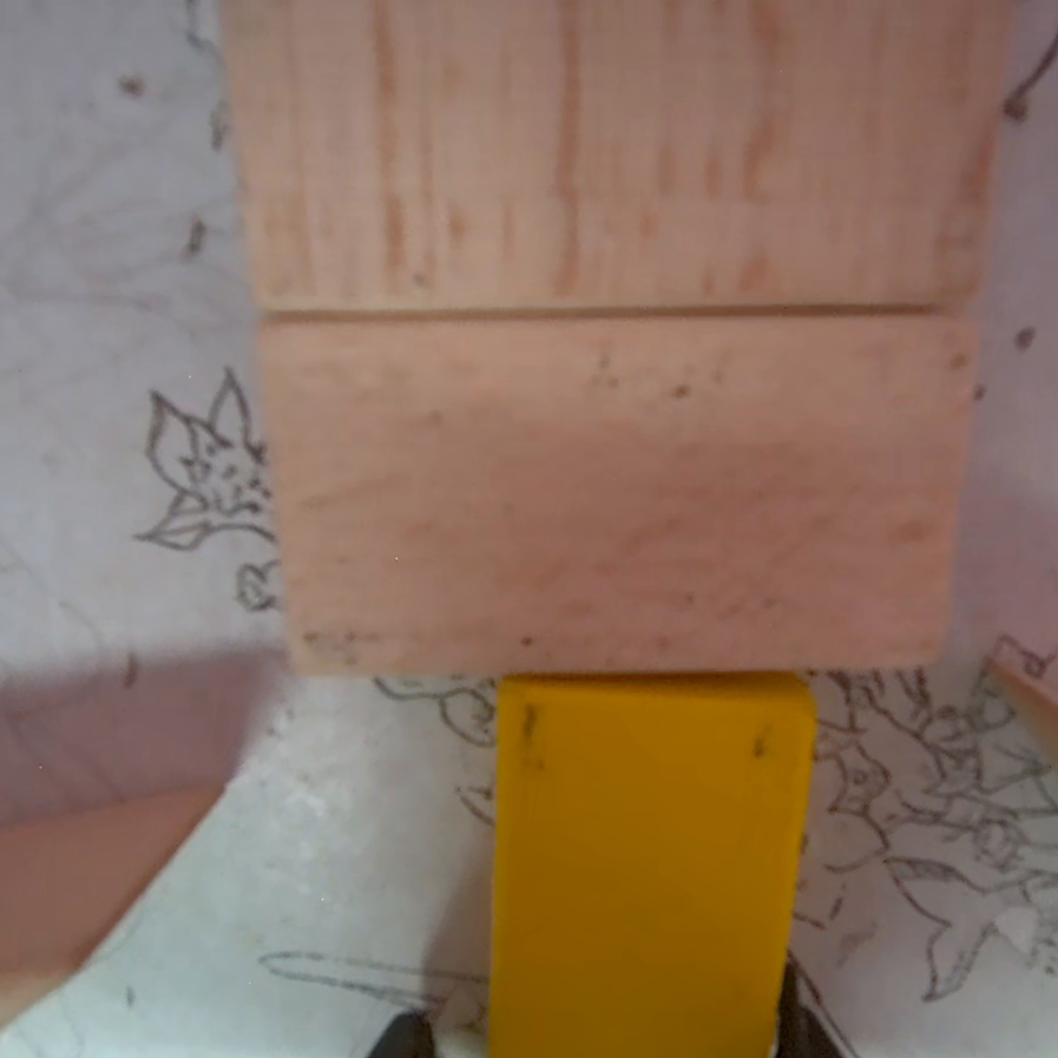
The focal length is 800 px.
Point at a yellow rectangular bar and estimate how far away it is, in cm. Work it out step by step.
Location: (649, 776)
Edges: (491, 997), (775, 1006)
Span in pixels = sqrt((775 - 491)**2 + (1006 - 997)**2) = 284 px
Actual span ~ 2.9 cm
Depth = focal length * actual span / span in pixels = 800 * 2.9 / 284 = 8.2 cm
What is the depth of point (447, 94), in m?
0.06
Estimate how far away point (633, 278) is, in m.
0.06
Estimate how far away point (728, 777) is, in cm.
7.5
